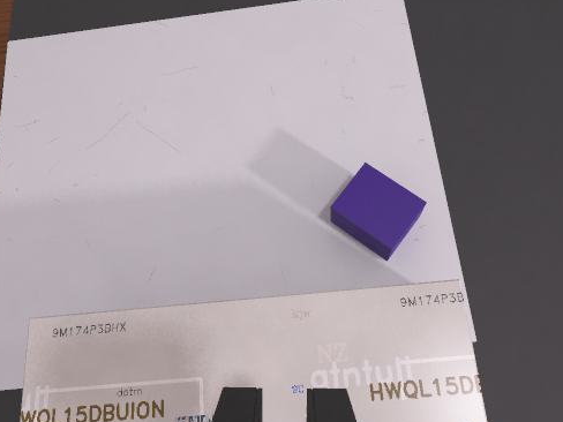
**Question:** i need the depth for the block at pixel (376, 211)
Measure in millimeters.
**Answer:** approx. 297 millimeters

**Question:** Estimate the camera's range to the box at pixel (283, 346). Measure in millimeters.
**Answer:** approx. 249 millimeters

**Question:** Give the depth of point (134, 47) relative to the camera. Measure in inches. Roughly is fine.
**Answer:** approx. 15 inches

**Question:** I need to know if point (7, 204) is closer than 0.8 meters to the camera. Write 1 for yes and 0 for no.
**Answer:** 1

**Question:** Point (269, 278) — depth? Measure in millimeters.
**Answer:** approx. 320 millimeters

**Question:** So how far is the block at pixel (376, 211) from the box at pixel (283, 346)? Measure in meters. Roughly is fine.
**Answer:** approx. 0.10 meters

